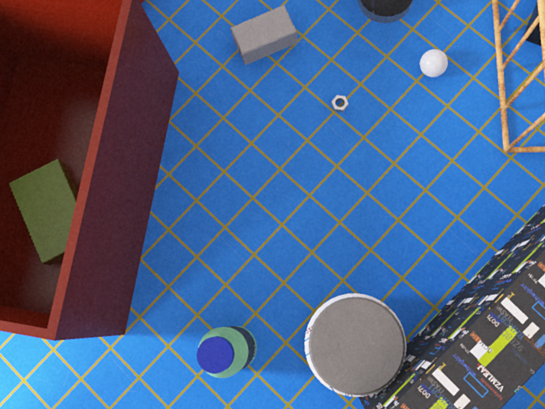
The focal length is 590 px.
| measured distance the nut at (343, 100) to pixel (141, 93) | 22.2 cm |
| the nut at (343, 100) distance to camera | 65.2 cm |
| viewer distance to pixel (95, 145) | 48.7 cm |
